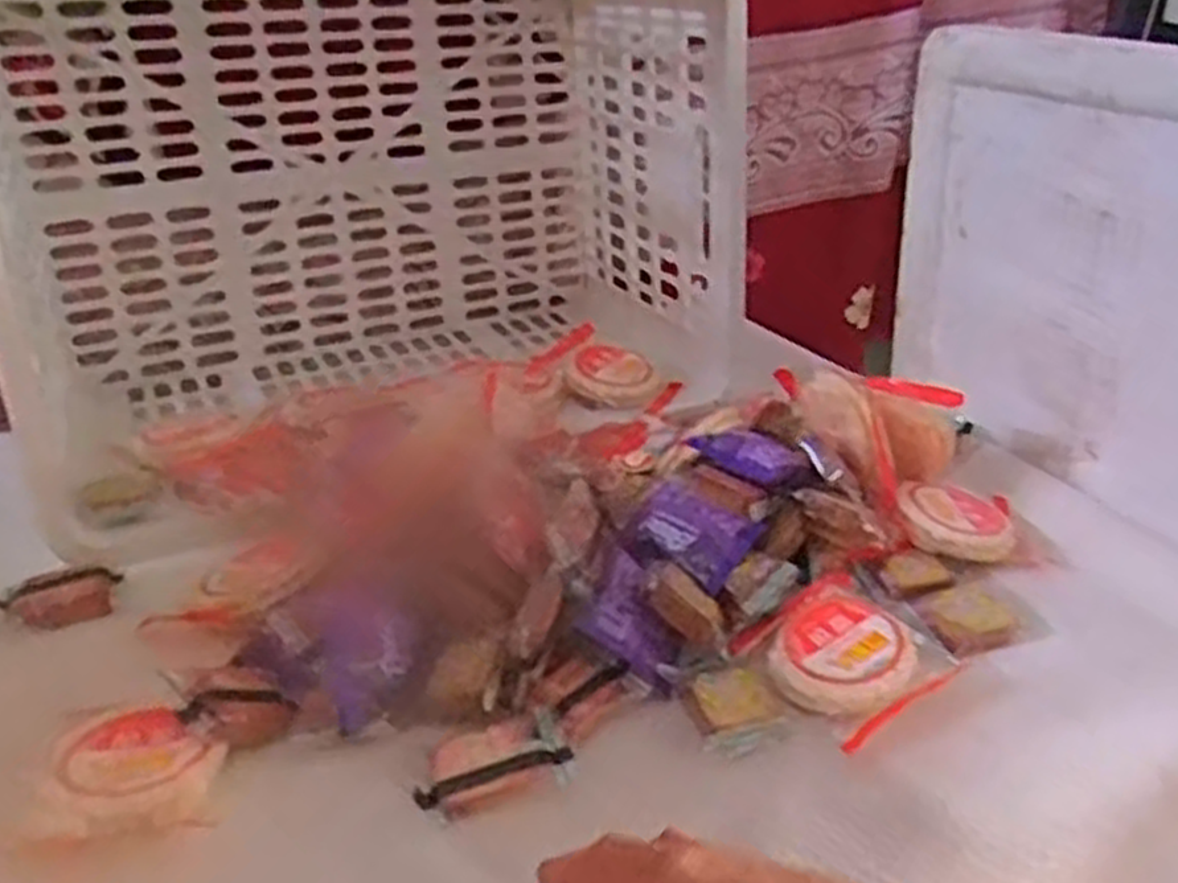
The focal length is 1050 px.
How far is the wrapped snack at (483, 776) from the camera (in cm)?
50.4
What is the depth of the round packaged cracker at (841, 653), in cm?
59.0
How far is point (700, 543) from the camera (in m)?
0.622
